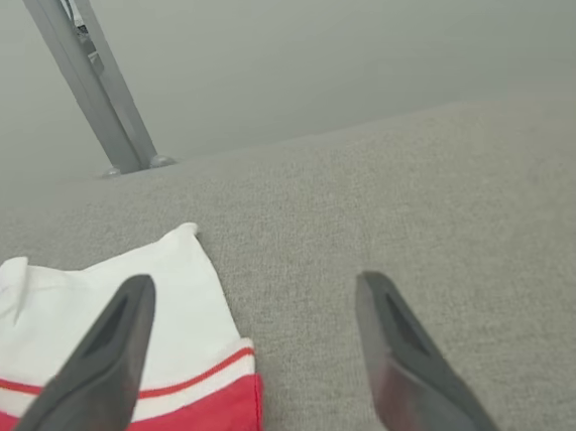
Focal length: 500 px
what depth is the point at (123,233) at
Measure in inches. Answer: approx. 12 inches
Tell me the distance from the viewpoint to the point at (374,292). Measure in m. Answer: approx. 0.10 meters
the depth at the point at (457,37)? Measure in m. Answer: approx. 0.58 meters
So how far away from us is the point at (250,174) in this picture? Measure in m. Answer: approx. 0.34 meters
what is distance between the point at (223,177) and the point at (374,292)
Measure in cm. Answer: approx. 25 centimeters
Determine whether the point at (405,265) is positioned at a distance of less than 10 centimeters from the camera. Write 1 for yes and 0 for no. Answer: 0
